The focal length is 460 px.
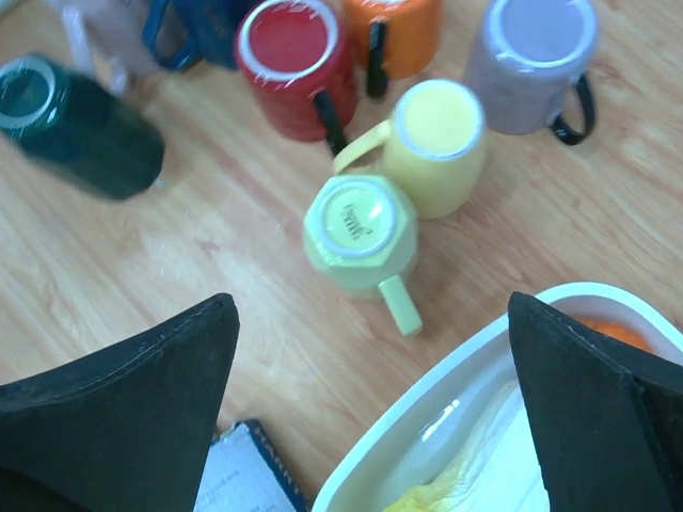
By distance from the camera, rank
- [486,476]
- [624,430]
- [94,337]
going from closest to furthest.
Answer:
[624,430] → [486,476] → [94,337]

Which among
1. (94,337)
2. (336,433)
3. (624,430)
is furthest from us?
(94,337)

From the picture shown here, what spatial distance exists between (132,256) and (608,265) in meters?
0.401

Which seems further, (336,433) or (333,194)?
(336,433)

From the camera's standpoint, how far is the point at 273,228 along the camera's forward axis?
0.397 metres

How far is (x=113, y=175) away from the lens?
0.380m

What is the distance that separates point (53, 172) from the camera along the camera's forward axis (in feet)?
1.173

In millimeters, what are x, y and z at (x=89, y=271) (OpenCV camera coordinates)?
(-217, 13, 409)

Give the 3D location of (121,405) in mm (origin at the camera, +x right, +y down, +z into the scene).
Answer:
(-40, 28, 87)

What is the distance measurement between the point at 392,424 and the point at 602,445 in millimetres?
208

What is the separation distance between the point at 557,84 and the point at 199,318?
0.305 meters

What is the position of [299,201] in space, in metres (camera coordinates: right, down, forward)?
(-0.036, -0.047, 0.399)

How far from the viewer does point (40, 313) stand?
16.04 inches

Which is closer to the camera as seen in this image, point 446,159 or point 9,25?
point 446,159

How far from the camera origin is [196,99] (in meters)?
0.427

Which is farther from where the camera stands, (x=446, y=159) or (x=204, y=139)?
(x=204, y=139)

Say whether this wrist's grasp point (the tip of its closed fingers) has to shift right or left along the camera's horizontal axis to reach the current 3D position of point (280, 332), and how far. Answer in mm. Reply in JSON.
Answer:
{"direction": "left", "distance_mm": 54}

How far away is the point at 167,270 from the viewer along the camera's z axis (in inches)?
15.80

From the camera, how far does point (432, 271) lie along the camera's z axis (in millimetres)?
375

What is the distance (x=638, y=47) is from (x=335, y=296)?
34.9 centimetres

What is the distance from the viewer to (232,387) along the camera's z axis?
378 mm

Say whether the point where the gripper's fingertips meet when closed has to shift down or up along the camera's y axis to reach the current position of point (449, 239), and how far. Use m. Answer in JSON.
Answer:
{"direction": "up", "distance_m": 0.031}

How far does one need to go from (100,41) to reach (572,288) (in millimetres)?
409

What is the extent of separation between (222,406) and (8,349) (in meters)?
0.193

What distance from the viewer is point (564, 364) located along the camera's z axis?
102 mm

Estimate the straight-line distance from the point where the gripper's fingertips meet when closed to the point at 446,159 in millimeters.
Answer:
168

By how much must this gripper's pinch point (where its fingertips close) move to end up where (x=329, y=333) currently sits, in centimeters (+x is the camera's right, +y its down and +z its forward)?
(-1.4, 4.6, 22.7)
